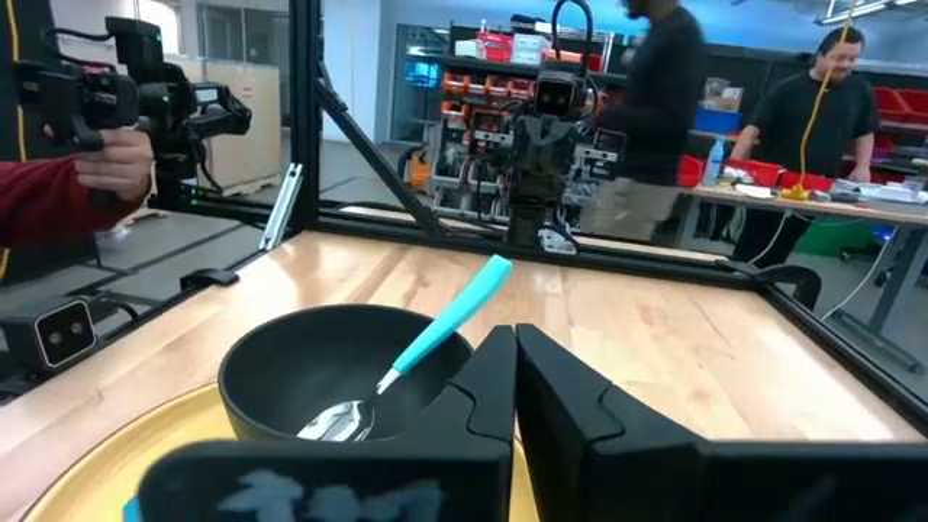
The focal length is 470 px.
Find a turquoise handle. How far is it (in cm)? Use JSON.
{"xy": [485, 284], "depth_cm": 33.2}
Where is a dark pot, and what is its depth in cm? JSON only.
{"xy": [308, 363], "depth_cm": 32.5}
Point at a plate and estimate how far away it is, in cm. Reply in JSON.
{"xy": [89, 495], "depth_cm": 24.9}
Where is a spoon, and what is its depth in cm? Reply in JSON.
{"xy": [342, 422], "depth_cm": 29.3}
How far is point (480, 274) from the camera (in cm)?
33.7
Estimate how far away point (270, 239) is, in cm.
68.6
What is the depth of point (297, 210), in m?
0.759
